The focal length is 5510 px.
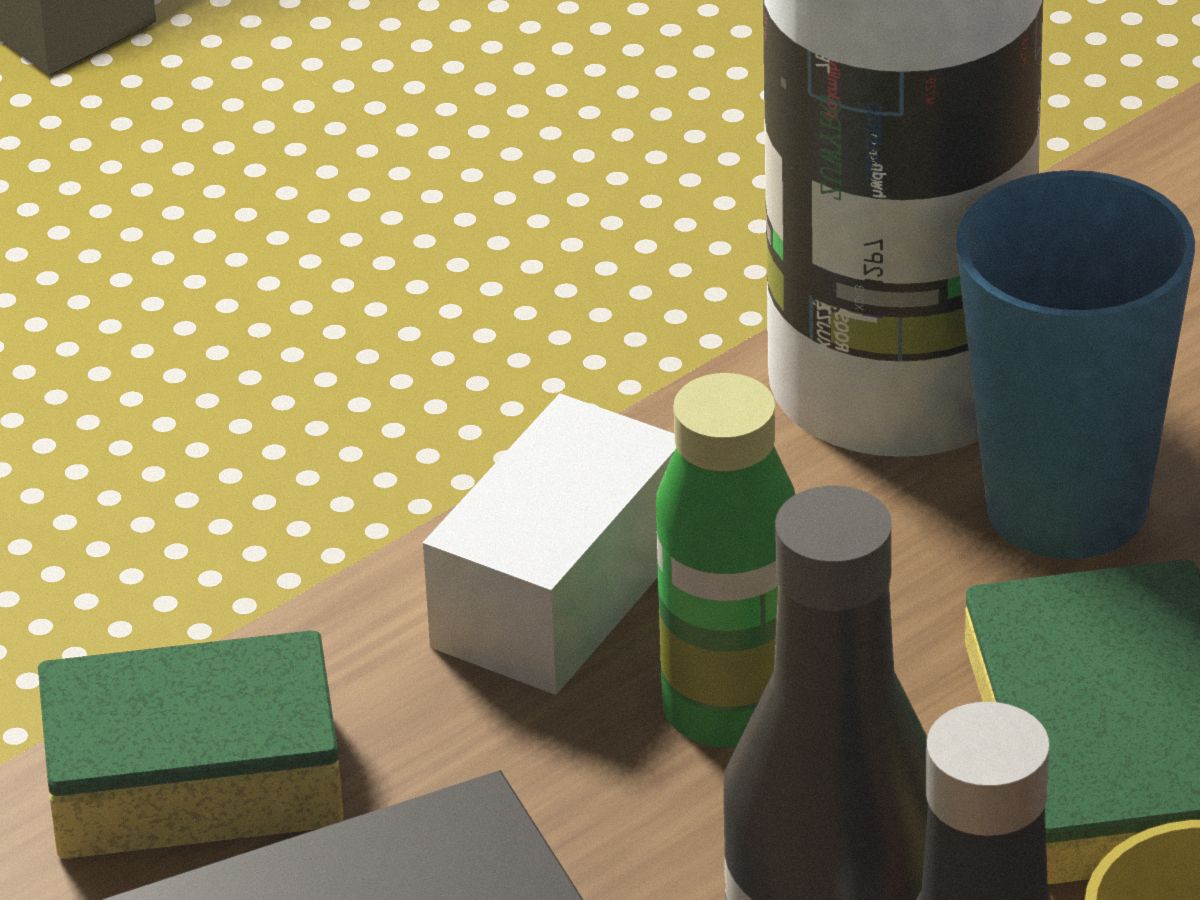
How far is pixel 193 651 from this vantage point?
66.45 inches

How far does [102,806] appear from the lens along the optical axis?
1653mm

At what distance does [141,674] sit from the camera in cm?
168.0

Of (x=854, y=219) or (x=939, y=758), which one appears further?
(x=854, y=219)

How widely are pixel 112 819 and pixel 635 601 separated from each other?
19.3 centimetres

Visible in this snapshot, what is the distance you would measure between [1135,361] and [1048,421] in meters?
0.035

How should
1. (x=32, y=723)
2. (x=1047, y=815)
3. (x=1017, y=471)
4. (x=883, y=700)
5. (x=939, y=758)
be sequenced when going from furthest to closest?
1. (x=32, y=723)
2. (x=1017, y=471)
3. (x=1047, y=815)
4. (x=883, y=700)
5. (x=939, y=758)

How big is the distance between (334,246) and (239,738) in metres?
1.323

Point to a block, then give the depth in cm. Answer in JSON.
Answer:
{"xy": [549, 545], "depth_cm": 170.4}

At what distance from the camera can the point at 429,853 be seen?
1.604 metres

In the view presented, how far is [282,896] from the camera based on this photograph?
1.592 meters

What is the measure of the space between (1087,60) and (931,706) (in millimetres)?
1409

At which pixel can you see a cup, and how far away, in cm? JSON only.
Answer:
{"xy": [1072, 352], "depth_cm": 169.2}

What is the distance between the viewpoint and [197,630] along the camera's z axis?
2730mm

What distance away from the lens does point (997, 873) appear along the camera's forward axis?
1.364 metres

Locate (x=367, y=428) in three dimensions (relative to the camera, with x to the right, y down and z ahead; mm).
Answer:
(-120, -11, 2847)

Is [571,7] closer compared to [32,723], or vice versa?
[32,723]

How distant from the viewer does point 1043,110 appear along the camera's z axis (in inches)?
119.69

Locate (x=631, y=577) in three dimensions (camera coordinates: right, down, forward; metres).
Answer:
(0.010, 0.040, 1.739)
